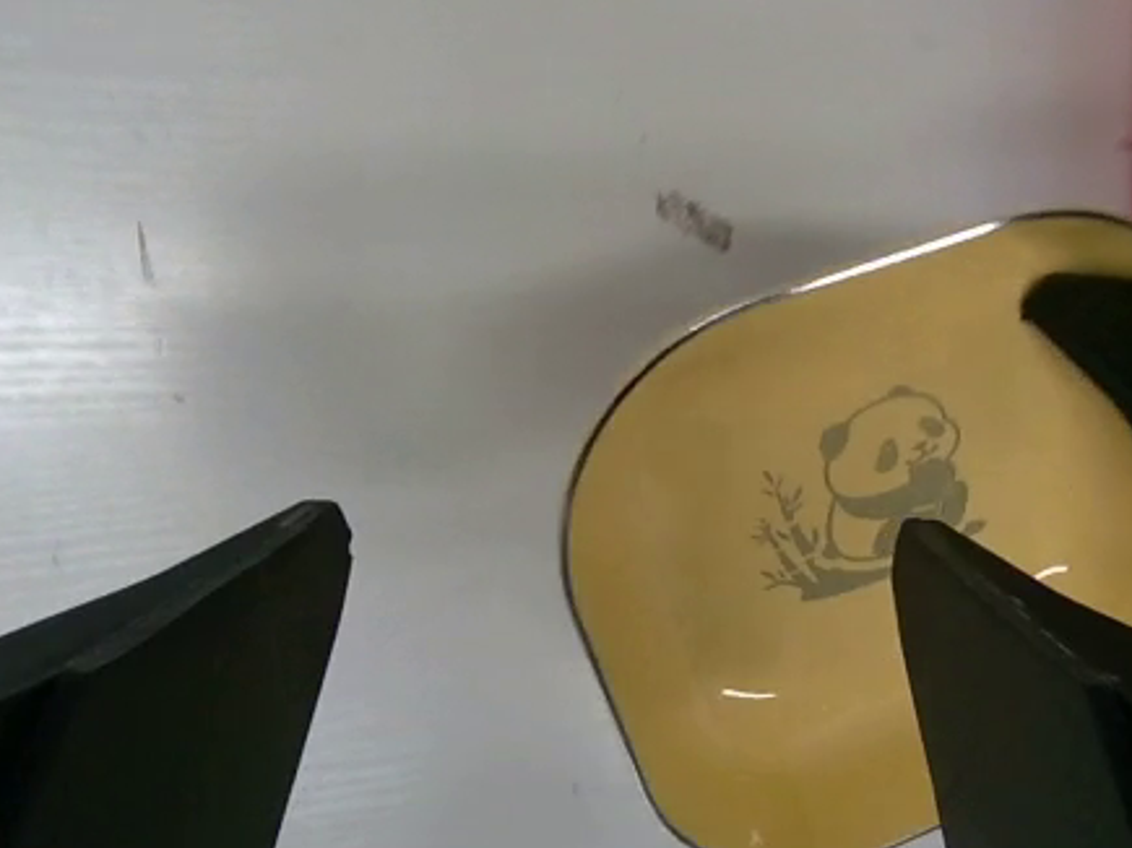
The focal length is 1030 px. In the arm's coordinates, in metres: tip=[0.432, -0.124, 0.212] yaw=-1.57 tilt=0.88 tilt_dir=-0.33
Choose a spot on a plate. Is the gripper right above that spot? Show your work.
Plate: pixel (865, 568)
Where the gripper would land: (419, 430)
Gap right in the picture ≈ 0.087 m
Gap up in the picture ≈ -0.025 m
Picture right, in the arm's axes = (cos(yaw), sin(yaw)) = (cos(-1.57), sin(-1.57)) = (0.001, -1.000)
Picture up, in the arm's axes = (-sin(yaw), cos(yaw)) = (1.000, 0.001)
Move = gap right × picture right + gap up × picture up = 0.087 × (0.001, -1.000) + (-0.025) × (1.000, 0.001) = (-0.025, -0.087) m
Target = tip + move = (0.432, -0.124) + (-0.025, -0.087) = (0.407, -0.211) m
Length of the move = √((-0.025)² + (-0.087)²) = 0.091 m
Lined up (within 0.02 m)? 0.091 ≥ 0.02, so no
